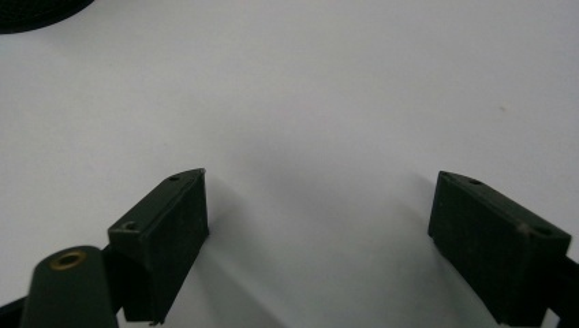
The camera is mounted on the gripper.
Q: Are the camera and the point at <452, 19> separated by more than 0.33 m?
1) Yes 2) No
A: 2
